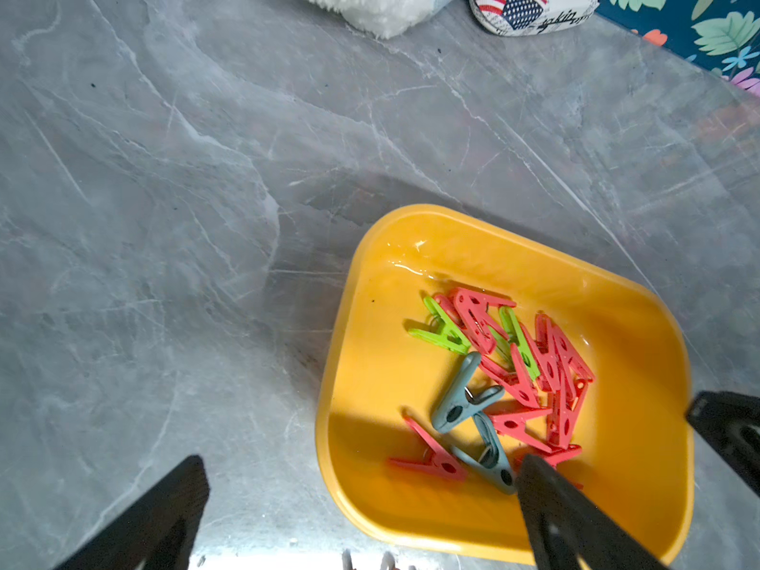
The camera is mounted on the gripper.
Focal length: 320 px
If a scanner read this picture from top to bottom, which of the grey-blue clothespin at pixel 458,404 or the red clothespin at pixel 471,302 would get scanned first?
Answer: the red clothespin
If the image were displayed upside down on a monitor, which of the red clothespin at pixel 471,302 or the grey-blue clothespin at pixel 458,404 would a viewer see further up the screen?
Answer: the grey-blue clothespin
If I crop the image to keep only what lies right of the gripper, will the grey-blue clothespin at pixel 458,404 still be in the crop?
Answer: yes
